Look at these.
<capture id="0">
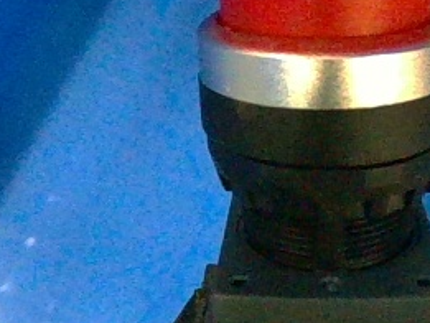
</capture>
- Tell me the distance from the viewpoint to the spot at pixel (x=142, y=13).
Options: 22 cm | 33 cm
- 33 cm
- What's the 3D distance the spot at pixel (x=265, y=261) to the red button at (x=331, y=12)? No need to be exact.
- 3 cm.
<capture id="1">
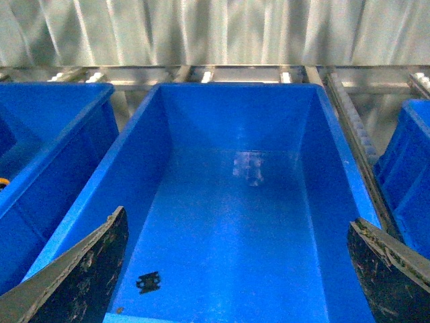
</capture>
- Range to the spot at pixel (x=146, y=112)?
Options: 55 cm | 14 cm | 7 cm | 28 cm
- 55 cm
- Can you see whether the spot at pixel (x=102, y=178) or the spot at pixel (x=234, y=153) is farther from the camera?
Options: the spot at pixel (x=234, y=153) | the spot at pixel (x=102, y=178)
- the spot at pixel (x=234, y=153)
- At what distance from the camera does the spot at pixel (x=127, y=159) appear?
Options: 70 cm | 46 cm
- 46 cm
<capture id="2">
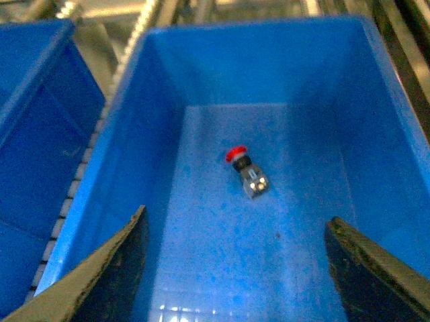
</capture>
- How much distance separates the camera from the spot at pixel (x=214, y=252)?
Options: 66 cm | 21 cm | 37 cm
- 37 cm
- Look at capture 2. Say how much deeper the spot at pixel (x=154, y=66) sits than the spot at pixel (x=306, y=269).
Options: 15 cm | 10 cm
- 10 cm
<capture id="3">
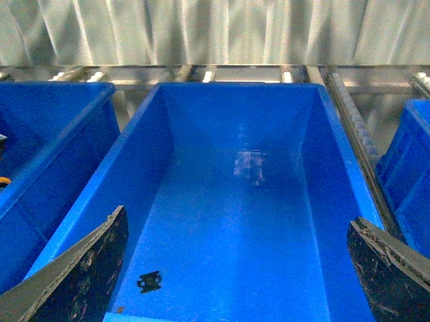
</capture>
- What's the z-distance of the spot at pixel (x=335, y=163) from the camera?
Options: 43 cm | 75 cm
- 43 cm
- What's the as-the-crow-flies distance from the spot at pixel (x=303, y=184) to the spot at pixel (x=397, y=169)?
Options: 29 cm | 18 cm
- 18 cm
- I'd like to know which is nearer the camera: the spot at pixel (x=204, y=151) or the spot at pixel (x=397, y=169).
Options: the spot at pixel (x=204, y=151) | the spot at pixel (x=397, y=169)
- the spot at pixel (x=397, y=169)
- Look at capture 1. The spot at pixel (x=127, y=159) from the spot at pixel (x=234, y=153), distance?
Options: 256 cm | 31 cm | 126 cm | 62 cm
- 31 cm
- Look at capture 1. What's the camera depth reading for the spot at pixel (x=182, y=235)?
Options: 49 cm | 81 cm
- 49 cm
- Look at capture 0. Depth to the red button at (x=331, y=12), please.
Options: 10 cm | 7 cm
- 7 cm
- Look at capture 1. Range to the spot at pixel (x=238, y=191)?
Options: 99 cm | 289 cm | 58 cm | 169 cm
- 58 cm
